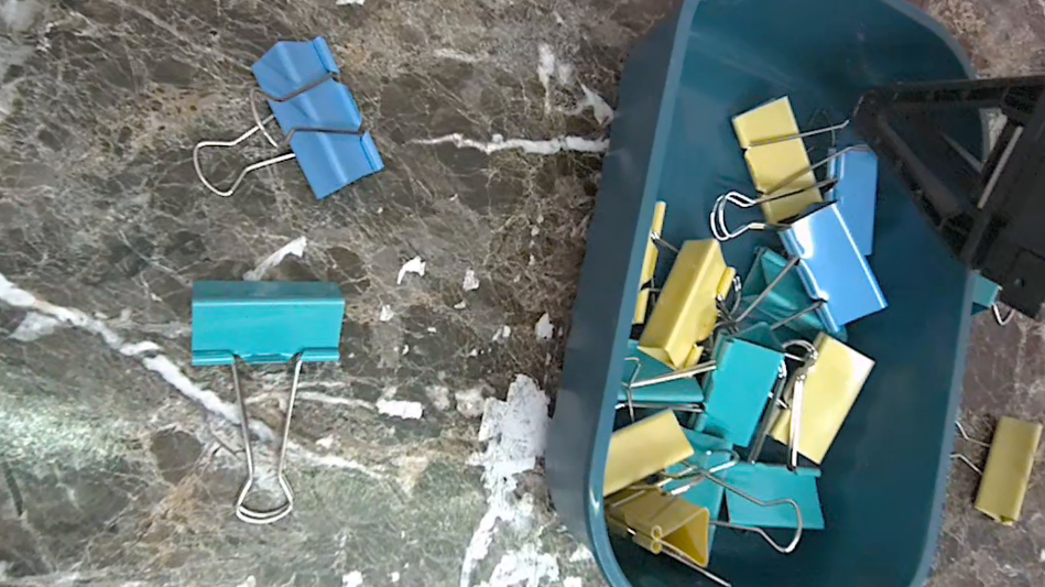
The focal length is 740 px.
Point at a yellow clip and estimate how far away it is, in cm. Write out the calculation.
Location: (838, 372)
Opposite edges: (794, 449), (847, 347)
Size in pixels = √((847 − 794)² + (449 − 347)²) = 115 px
Actual size ≈ 4.9 cm
Depth = focal length × actual size / size in pixels = 740 × 4.9 / 115 = 31.5 cm
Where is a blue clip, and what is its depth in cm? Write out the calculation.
Location: (816, 239)
Opposite edges: (805, 216), (859, 317)
Size in pixels = √((859 − 805)² + (317 − 216)²) = 115 px
Actual size ≈ 5.0 cm
Depth = focal length × actual size / size in pixels = 740 × 5.0 / 115 = 32.2 cm
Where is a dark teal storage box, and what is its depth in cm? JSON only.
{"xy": [779, 23], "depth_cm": 32.6}
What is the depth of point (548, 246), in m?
0.314
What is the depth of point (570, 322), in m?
0.317
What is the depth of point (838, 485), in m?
0.341
